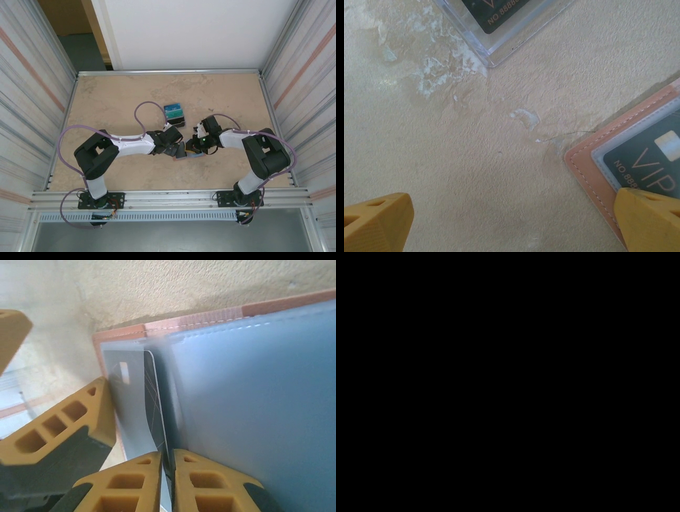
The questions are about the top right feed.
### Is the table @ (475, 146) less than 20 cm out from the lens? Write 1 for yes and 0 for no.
1

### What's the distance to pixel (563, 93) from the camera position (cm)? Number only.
10.3

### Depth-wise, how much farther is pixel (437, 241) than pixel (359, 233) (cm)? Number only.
4.8

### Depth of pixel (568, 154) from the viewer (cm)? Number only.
10.1

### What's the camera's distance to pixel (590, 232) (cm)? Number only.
9.8

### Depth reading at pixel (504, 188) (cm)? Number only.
10.6

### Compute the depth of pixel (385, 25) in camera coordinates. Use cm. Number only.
12.4

